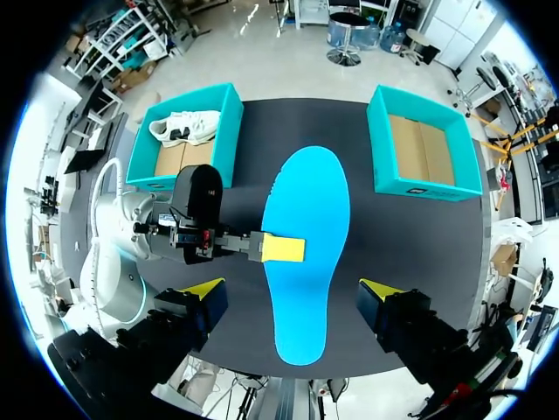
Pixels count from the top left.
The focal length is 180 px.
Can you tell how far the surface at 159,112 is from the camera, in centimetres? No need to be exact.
I'd estimate 47 cm.

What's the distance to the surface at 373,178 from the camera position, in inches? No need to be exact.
Around 20 in.

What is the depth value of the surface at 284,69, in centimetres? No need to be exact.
It's roughly 144 cm from the lens.

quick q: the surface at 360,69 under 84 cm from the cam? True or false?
False

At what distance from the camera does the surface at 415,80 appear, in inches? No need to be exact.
Its depth is about 54 in.

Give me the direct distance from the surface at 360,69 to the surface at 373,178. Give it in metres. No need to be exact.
Around 1.78 m.

